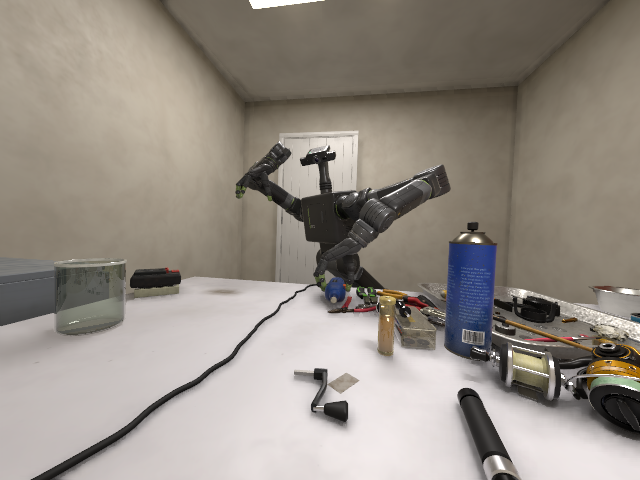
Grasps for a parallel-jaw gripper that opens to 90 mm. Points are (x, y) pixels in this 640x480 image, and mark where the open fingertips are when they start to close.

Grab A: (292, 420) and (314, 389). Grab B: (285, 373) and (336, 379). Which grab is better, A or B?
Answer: B

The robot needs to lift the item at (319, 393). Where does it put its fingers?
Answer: [[295, 401], [341, 388]]

